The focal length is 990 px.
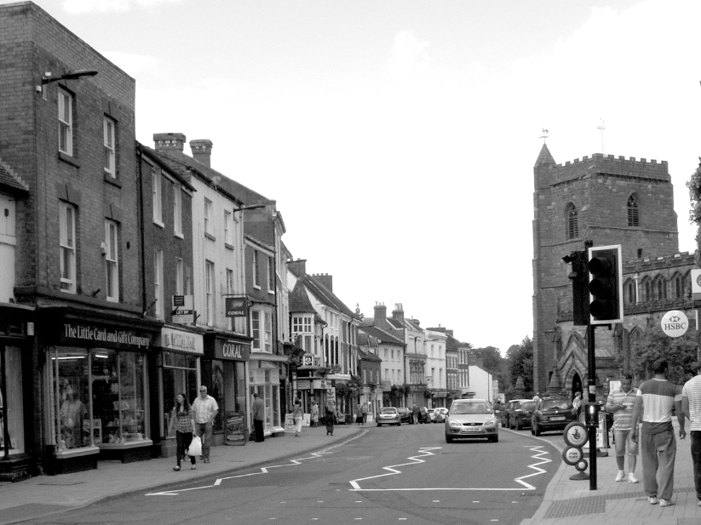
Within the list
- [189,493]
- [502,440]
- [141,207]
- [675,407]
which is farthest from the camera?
[502,440]

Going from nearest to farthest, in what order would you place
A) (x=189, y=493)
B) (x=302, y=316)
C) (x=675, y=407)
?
(x=675, y=407) < (x=189, y=493) < (x=302, y=316)

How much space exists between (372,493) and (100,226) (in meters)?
11.3

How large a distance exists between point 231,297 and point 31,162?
14.1m

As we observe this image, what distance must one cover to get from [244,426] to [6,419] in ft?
49.6

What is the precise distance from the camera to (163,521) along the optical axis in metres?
12.8

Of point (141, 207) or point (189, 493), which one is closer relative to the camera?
point (189, 493)

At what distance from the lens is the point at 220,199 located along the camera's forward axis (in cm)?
3577

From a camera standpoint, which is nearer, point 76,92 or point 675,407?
point 675,407

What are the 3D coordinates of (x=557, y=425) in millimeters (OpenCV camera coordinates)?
(7449, 5856, 35538)

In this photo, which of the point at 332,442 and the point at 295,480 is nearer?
the point at 295,480

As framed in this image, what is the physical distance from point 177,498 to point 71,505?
5.64ft

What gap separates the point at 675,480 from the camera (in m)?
15.0

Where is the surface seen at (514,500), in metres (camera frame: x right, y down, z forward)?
(2.42, 3.51, 14.53)

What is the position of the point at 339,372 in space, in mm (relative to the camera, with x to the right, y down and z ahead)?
(-843, 8343, 74808)

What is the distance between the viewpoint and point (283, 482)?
1799 centimetres

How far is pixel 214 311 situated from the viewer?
113ft

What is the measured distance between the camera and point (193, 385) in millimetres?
30395

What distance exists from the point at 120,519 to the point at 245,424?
21.9 m

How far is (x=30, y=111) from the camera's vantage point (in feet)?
67.5

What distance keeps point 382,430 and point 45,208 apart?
31174 millimetres

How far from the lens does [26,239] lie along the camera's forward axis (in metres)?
20.4

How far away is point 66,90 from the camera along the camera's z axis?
73.1 feet
